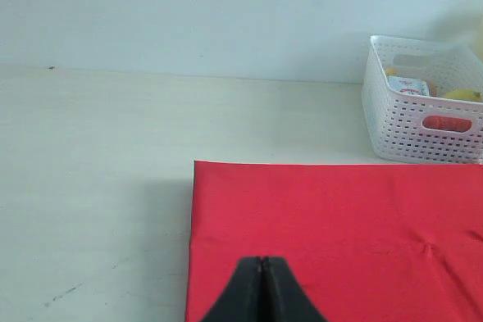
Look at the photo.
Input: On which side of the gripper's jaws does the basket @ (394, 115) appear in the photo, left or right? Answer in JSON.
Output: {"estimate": "right"}
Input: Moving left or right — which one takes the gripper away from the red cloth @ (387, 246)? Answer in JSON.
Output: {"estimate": "left"}
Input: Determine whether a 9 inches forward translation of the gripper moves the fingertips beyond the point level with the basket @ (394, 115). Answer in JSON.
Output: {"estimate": false}
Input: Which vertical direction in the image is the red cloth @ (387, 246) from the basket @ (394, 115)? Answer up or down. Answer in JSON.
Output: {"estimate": "down"}
